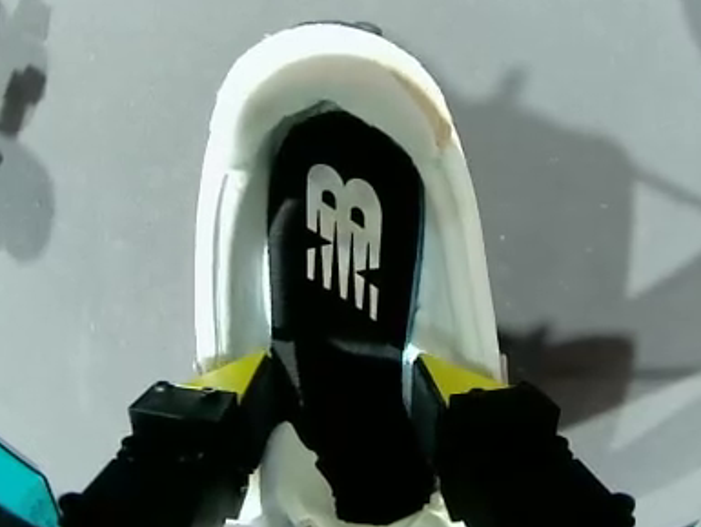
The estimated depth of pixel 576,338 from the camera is 201 mm.
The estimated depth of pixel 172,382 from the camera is 207 mm.
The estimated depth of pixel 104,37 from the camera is 167 mm.
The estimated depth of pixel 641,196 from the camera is 183 mm.
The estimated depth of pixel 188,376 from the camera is 207 mm.
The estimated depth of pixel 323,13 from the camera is 167 mm.
